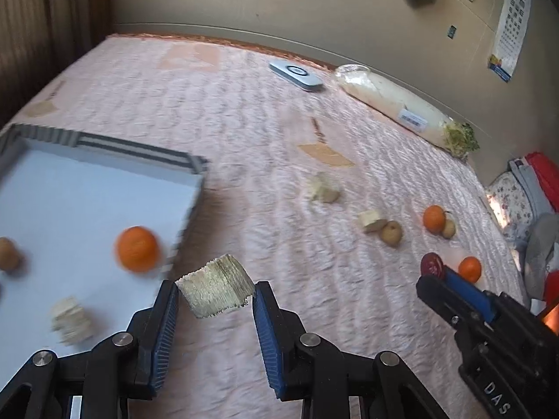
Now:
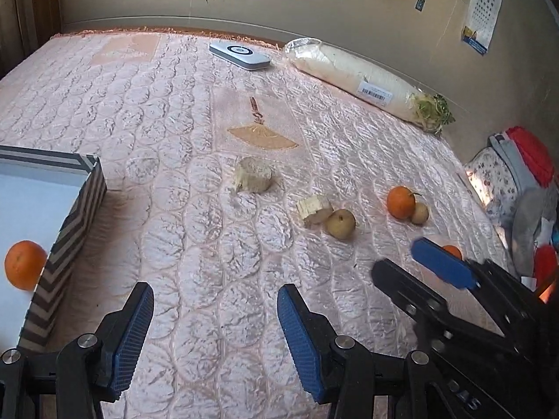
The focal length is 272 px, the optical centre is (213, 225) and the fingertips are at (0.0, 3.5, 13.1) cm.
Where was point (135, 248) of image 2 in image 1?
[236, 241]
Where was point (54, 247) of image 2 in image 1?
[183, 234]
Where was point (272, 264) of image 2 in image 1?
[343, 261]
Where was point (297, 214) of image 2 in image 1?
[359, 222]
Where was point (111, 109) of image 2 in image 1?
[192, 114]
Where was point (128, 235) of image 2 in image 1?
[228, 229]
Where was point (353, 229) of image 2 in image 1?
[400, 238]
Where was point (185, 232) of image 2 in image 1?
[278, 230]
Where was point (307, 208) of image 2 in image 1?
[368, 218]
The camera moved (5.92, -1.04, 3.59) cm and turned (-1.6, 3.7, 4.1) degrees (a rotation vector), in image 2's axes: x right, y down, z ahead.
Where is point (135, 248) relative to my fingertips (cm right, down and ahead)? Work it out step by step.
Same point in image 1: (236, 241)
Lens distortion: small
With the camera's turn undone = (236, 241) rotated by (1.6, -3.7, -4.1) degrees = (219, 232)
Parallax in x = 219 - 135 = 84 px
Pixels from centre = 219 - 213 = 6 px
Depth = (focal length * move right - pixels from centre * move ahead) / parallax = (272 * 5.92 - 6 * 3.59) / 84 = (1610.24 - 21.54) / 84 = 1588.7 / 84 = 18.9 cm
Right of the camera ~ -5.6 cm
Down from the camera ~ 1.6 cm
Offset = (right, down, depth) - fingertips = (-5.6, 1.6, 18.9) - (0.0, 3.5, 13.1) = (-5.6, -1.9, 5.8) cm
Is that point where the fingertips would close? no
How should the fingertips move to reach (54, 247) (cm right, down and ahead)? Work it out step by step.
Same point in image 1: (183, 234)
Lens distortion: too large to triangulate
Depth ~ 13.4 cm
Right of the camera ~ -9.0 cm
Down from the camera ~ 1.3 cm
Offset = (right, down, depth) - fingertips = (-9.0, 1.3, 13.4) - (0.0, 3.5, 13.1) = (-9.0, -2.2, 0.3) cm
Is that point where the fingertips would close? no
